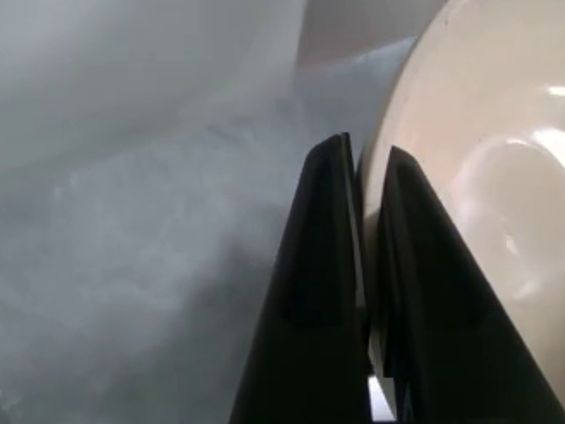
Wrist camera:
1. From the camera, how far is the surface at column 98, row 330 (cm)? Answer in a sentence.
Measured from the camera, the surface at column 98, row 330 is 69.9 centimeters away.
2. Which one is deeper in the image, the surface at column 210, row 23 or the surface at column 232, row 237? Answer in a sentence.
For the surface at column 232, row 237 versus the surface at column 210, row 23, the deeper object is the surface at column 232, row 237.
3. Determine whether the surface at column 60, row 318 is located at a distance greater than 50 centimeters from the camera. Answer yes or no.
Yes.
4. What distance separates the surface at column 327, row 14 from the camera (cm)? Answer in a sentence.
The distance from the camera to the surface at column 327, row 14 is 61.6 centimeters.
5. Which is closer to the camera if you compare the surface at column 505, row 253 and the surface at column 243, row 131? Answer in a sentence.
Of the surface at column 505, row 253 and the surface at column 243, row 131, nearest the camera position is the surface at column 505, row 253.
